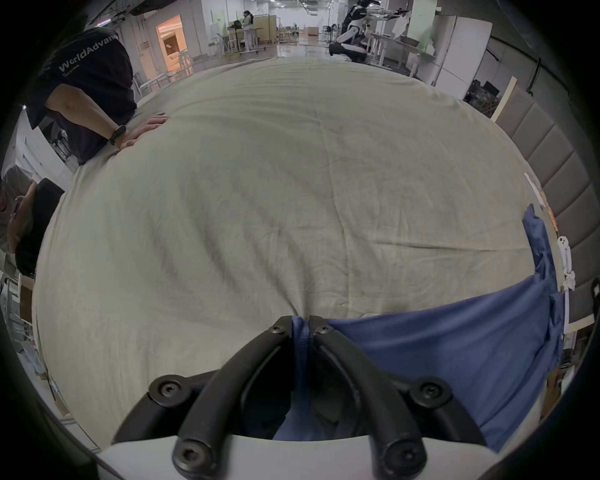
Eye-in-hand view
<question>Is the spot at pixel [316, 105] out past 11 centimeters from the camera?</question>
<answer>Yep.</answer>
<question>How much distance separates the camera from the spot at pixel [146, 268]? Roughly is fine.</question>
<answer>Approx. 12 centimeters.</answer>
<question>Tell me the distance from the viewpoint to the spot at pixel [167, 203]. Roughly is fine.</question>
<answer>Approx. 15 centimeters.</answer>
